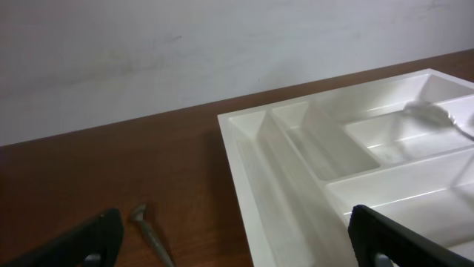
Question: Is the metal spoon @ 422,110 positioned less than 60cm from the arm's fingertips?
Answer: yes

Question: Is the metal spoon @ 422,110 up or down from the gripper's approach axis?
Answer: down

